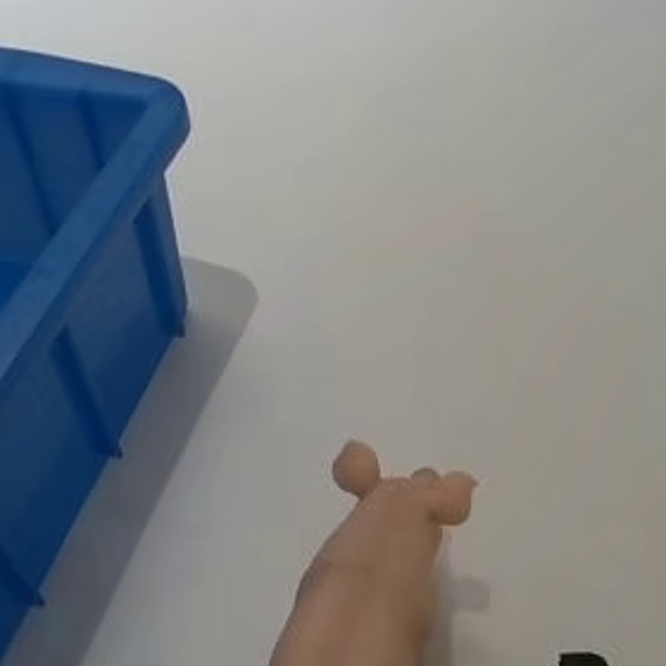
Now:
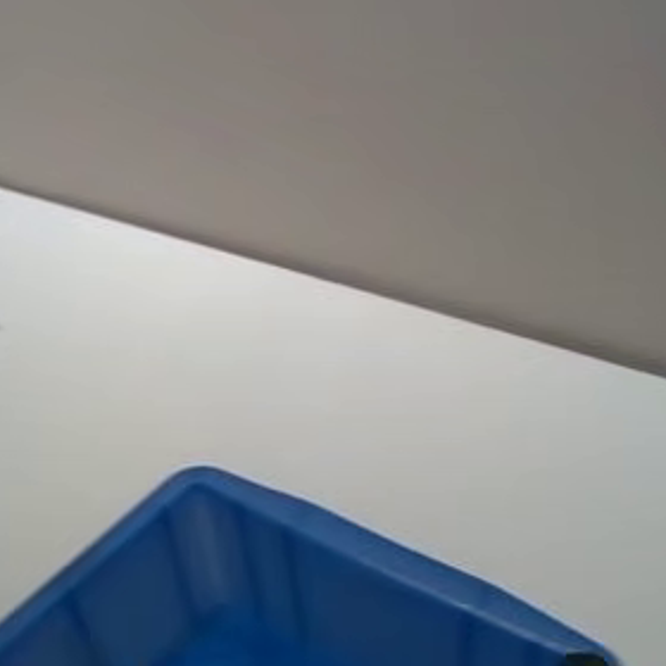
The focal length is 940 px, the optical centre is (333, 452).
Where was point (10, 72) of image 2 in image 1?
out of view
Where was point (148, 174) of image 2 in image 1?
out of view
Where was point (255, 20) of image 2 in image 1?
out of view
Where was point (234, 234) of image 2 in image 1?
out of view
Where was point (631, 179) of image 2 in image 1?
out of view
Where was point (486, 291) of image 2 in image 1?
out of view
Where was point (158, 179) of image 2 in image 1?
out of view
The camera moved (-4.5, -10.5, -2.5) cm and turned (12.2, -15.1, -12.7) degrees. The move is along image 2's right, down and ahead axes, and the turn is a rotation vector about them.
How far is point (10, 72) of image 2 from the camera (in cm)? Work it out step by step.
Match in image 1: out of view, so can't triangulate
Depth by eye ≈ 68.6 cm
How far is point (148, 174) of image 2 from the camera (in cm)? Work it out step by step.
Match in image 1: out of view, so can't triangulate
Depth by eye ≈ 65.9 cm
